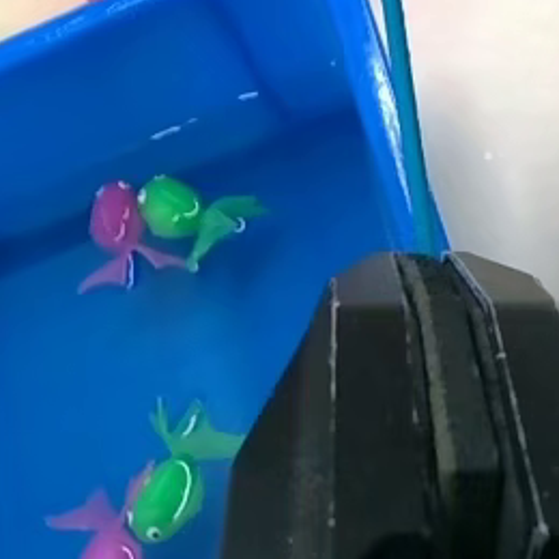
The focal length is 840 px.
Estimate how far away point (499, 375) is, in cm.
6.5
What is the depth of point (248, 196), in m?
0.279
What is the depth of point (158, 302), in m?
0.277
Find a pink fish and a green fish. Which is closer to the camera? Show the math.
Pink fish: pixel (117, 222), depth: about 27.8 cm
Green fish: pixel (170, 491), depth: about 23.4 cm
Comparison: 23.4 < 27.8
Closer: green fish
